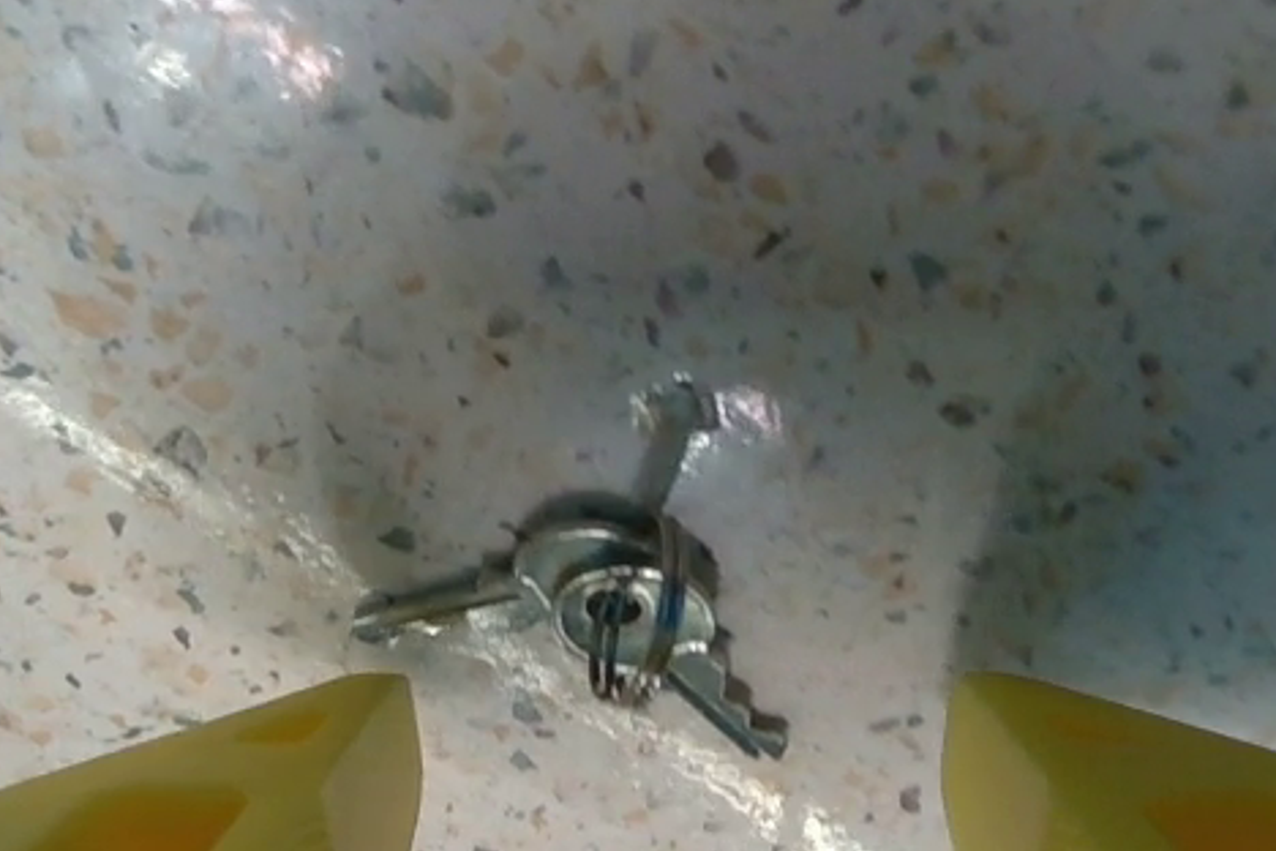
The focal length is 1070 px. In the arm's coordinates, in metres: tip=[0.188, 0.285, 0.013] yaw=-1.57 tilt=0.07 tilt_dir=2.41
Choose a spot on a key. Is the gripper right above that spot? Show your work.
Key: at (636, 604)
Spot straight below the gripper: (681, 693)
Offset right in the picture ≈ -0.004 m
Offset up in the picture ≈ 0.011 m
Picture right, in the arm's axes = (cos(yaw), sin(yaw)) = (cos(-1.57), sin(-1.57)) = (0.001, -1.000)
Picture up, in the arm's axes = (-sin(yaw), cos(yaw)) = (1.000, 0.001)
Move = offset right · picture right + offset up · picture up = -0.004 · (0.001, -1.000) + 0.011 · (1.000, 0.001) = (0.011, 0.004) m
Goal = tip + move = (0.188, 0.285) + (0.011, 0.004) = (0.199, 0.289) m
Length of the move = √(0.011² + 0.004²) = 0.012 m
Lined up (within 0.02 m)? 0.012 < 0.02, so yes
